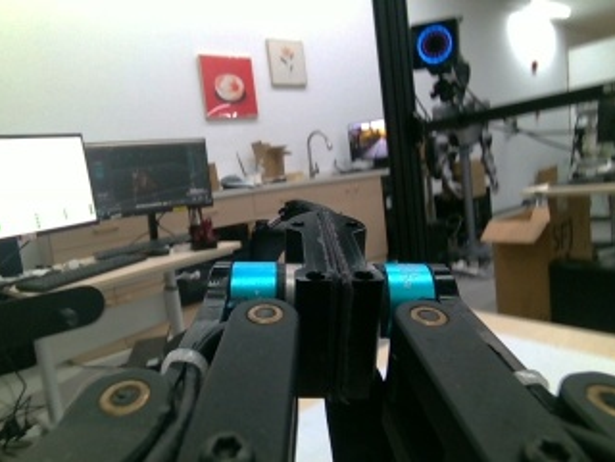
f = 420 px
Operator: Say which is nearer to the lens: the point at (x=396, y=108) or the point at (x=62, y=52).
Robot: The point at (x=396, y=108).
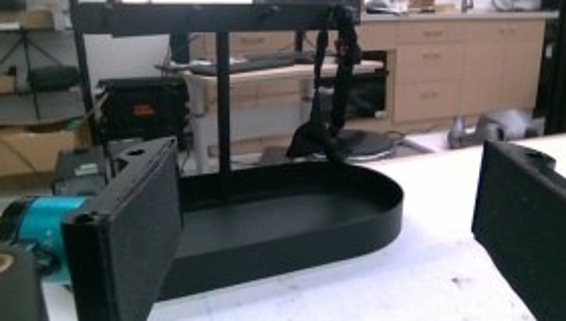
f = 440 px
Operator: Say which is nearer to the lens: the point at (x=162, y=51) or the point at (x=307, y=309).
Robot: The point at (x=307, y=309).
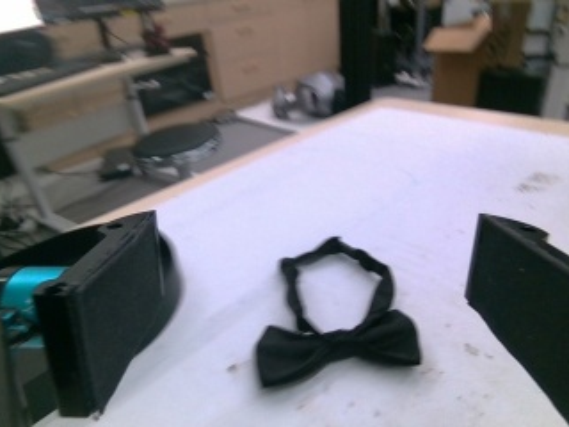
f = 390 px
Operator: Say which is nearer to the lens: the point at (x=344, y=230) or the point at (x=443, y=317).
Robot: The point at (x=443, y=317).
